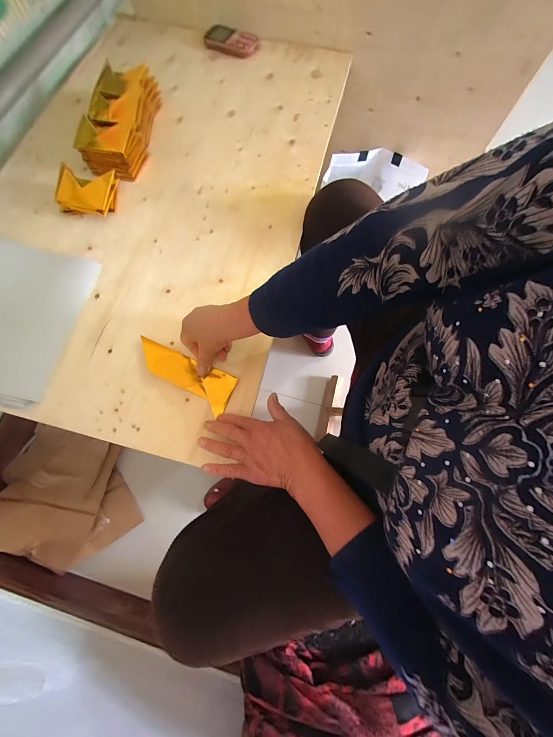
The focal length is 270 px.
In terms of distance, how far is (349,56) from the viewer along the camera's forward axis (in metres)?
0.690

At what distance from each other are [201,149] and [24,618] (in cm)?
102.2

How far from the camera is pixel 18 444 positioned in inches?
30.96

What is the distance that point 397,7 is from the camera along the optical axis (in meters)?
0.604

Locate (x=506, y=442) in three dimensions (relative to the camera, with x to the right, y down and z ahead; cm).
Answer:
(13.5, 4.4, 15.8)

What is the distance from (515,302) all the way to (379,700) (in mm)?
568

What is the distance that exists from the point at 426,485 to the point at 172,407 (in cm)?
34.2

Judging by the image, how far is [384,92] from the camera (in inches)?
28.87

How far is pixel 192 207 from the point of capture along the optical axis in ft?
1.692

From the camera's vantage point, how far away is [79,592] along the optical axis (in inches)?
25.29

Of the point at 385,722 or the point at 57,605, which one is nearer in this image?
the point at 385,722

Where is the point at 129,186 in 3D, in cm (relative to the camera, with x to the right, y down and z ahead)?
(-29.5, -36.7, 54.0)

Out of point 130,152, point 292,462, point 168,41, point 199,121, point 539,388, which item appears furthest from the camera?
point 168,41

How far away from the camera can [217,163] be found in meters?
0.550

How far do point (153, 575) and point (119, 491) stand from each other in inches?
9.15

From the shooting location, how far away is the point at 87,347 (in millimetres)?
436

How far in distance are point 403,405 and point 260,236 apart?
0.397 metres

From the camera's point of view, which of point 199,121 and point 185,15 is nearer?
point 199,121

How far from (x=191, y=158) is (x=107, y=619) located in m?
1.007

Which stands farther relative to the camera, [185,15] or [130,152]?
[185,15]

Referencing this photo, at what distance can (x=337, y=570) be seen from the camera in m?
0.297

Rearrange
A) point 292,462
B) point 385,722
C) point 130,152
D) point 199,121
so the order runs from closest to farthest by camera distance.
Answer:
point 292,462 < point 385,722 < point 130,152 < point 199,121

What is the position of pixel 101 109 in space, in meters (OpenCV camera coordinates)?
(-0.357, -0.526, 0.546)
